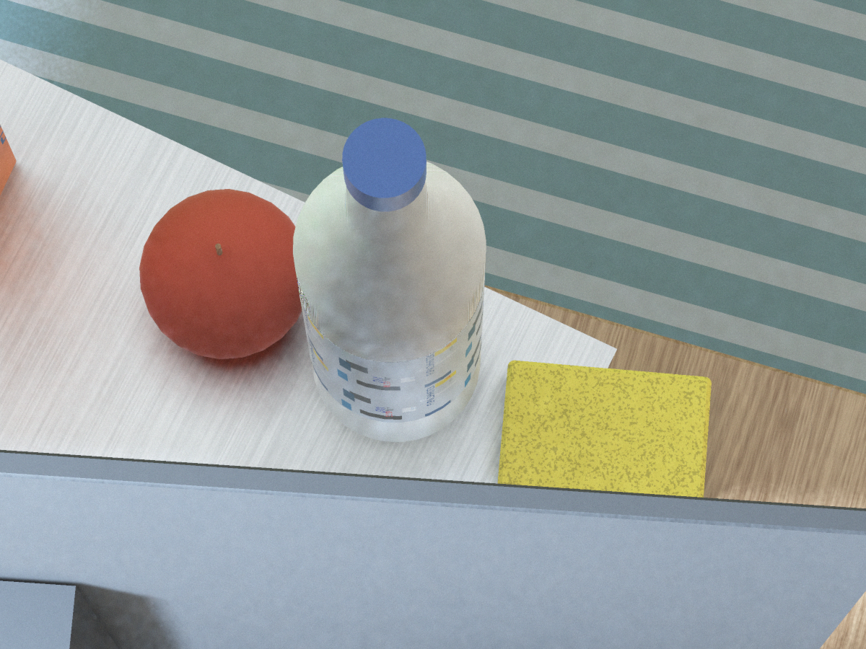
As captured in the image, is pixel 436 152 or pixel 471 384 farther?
pixel 436 152

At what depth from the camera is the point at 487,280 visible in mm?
2339

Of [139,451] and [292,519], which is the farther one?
[139,451]

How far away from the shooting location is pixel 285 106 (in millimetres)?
2374

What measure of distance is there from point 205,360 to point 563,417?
0.17 metres

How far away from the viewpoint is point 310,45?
2.39 m

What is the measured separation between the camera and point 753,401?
1383 millimetres

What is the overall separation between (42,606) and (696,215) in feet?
4.37

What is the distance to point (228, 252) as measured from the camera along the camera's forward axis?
1328 mm

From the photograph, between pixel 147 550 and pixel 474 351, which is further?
pixel 474 351

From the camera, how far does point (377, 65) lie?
238.2 cm

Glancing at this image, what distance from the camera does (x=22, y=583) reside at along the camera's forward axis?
107.9 cm

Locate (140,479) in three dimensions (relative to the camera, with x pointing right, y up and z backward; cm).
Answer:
(-8.6, -4.6, -90.2)

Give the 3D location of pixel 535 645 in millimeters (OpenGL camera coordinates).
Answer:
(38, -120, -1148)

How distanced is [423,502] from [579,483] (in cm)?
45.3

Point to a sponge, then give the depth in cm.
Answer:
(604, 429), 135.3 cm

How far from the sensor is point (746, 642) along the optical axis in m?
1.10

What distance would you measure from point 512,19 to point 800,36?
22.4 centimetres
